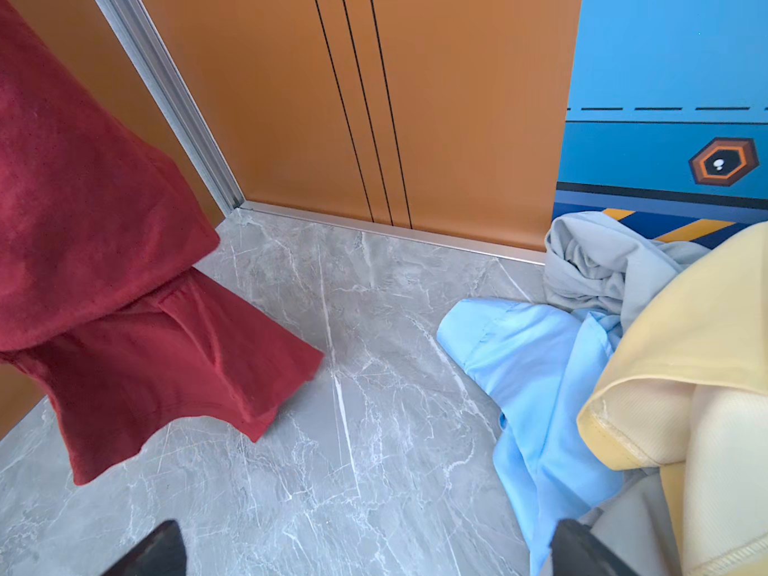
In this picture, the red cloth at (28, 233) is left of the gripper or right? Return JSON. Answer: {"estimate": "left"}
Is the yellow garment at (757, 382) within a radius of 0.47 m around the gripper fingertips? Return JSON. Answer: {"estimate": true}
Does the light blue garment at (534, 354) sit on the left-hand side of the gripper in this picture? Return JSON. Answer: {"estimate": false}
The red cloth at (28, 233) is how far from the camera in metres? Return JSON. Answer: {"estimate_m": 0.191}
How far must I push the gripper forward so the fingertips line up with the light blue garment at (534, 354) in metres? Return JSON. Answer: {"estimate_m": 0.226}
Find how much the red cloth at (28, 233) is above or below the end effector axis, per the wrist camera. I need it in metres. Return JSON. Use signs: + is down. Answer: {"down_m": -0.040}
